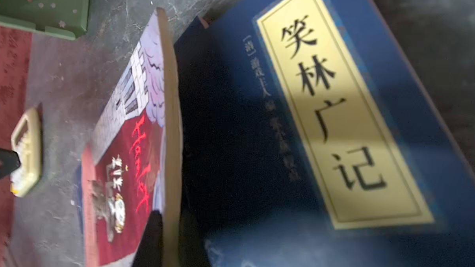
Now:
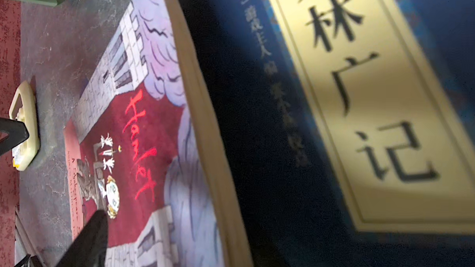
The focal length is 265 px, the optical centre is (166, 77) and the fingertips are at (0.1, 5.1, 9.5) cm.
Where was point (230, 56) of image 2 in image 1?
[238, 94]
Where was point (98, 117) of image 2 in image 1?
[111, 141]
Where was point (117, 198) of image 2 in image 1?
[123, 214]
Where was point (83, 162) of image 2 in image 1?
[97, 183]
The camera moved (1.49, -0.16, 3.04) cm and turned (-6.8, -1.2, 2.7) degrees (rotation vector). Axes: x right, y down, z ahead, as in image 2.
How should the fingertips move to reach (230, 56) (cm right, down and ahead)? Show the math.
Same point in image 1: (238, 94)
Lens distortion: small
Without the rotation = (238, 94) rotated by (6.8, 1.2, -2.7) degrees = (244, 59)
Disparity in x = 244 − 230 = 14 px
Pixels from centre = 244 − 166 = 78 px
Depth = (focal length × move right − pixels from centre × move ahead) ÷ disparity = (265 × 1.49 − 78 × 3.04) ÷ 14 = (394.85 − 237.12) ÷ 14 = 157.73 ÷ 14 = 11.3 cm
Right of the camera = (x − centre x) × depth ÷ focal length = (230 − 166) × 11.3 ÷ 265 = 2.7 cm
Down from the camera = (y − centre y) × depth ÷ focal length = (56 − 77) × 11.3 ÷ 265 = -0.9 cm
From the fingertips = (right, down, depth) − fingertips = (2.7, -0.9, 11.3) − (0.1, 5.1, 9.5) = (2.6, -6.0, 1.8) cm
If I closed now, would that point be between the fingertips? no
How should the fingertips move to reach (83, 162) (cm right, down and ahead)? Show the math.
Same point in image 1: (97, 183)
Lens distortion: small
Without the rotation = (97, 183) rotated by (6.8, 1.2, -2.7) degrees = (110, 150)
Disparity in x = 110 − 83 = 27 px
Pixels from centre = 110 − 166 = -56 px
Depth = (focal length × move right − pixels from centre × move ahead) ÷ disparity = (265 × 1.49 − (-56) × 3.04) ÷ 27 = (394.85 − (-170.24)) ÷ 27 = 565.09 ÷ 27 = 20.9 cm
Right of the camera ≈ -6.6 cm
Down from the camera ≈ 6.3 cm
From the fingertips = (right, down, depth) − fingertips = (-6.6, 6.3, 20.9) − (0.1, 5.1, 9.5) = (-6.7, 1.2, 11.4) cm
If I closed now, would that point be between the fingertips? no
